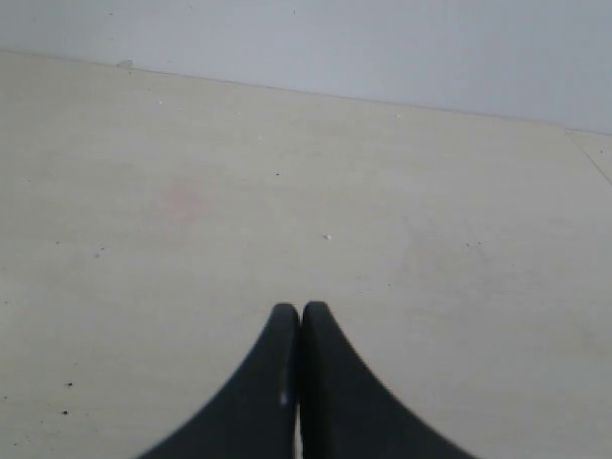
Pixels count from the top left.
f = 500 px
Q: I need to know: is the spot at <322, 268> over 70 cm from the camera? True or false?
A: False
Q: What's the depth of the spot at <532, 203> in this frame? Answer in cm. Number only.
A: 53.4
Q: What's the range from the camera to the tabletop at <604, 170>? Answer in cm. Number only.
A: 62.1
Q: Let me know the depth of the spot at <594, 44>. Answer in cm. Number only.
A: 62.9
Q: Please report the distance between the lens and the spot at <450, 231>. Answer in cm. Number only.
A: 47.3
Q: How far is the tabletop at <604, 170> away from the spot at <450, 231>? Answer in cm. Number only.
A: 28.5
